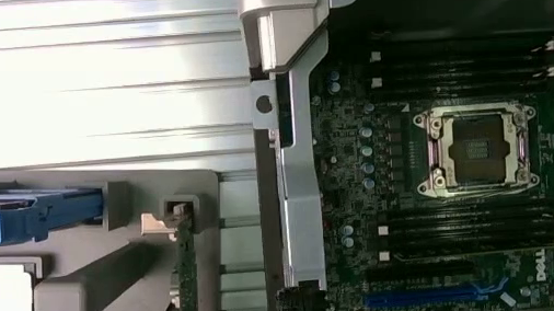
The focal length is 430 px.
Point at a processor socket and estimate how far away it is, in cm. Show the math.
Location: (477, 142)
Opposite edges: (428, 153), (527, 146)
Apparent size = sqrt((527 - 428)^2 + (153 - 146)^2) = 99 px
Real size ≈ 8.2 cm
Depth = focal length * real size / apparent size = 430 * 8.2 / 99 = 35.6 cm
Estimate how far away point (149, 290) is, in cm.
36.7
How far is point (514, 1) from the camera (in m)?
0.277
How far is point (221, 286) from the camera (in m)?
0.374
